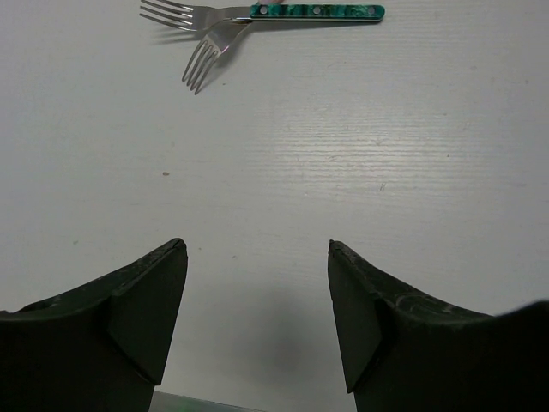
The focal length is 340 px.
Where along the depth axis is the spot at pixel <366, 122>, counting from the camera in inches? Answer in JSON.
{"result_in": 11.3}
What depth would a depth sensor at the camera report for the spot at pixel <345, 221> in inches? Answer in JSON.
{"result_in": 11.3}
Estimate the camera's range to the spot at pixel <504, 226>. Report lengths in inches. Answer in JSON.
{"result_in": 10.3}
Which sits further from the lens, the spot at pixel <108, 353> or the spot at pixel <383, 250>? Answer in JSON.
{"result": "spot at pixel <383, 250>"}
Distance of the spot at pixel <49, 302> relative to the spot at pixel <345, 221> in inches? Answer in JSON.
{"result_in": 9.4}
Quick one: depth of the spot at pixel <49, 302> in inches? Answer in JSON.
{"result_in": 3.1}
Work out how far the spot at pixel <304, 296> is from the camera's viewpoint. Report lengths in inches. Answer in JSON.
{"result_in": 11.5}
